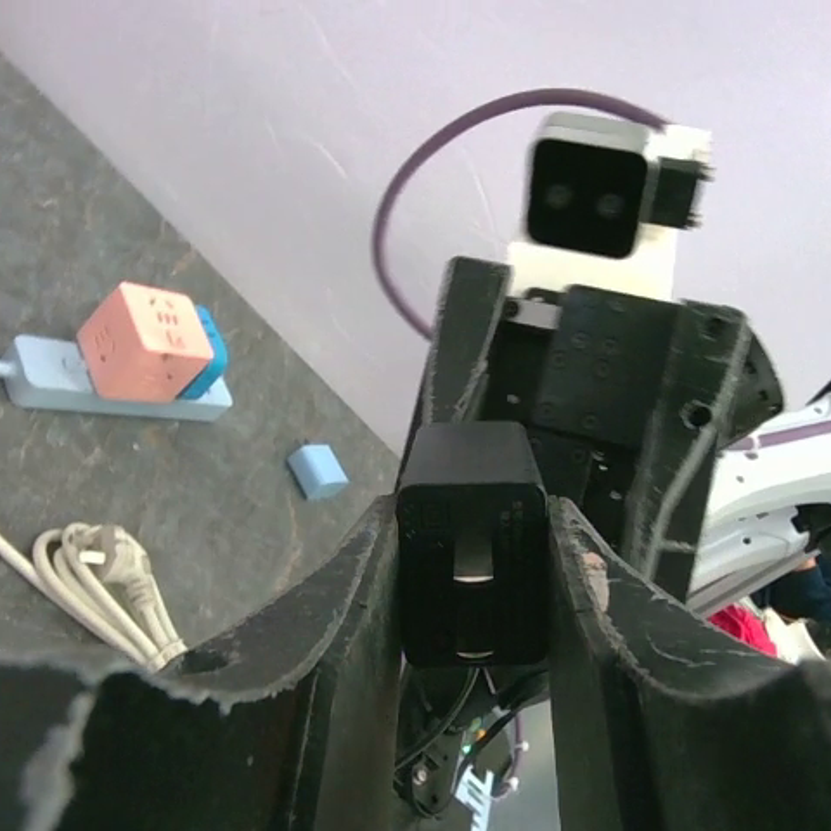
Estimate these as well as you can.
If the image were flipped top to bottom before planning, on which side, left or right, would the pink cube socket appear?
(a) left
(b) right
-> (a)
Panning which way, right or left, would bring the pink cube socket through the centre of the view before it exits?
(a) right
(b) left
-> (b)
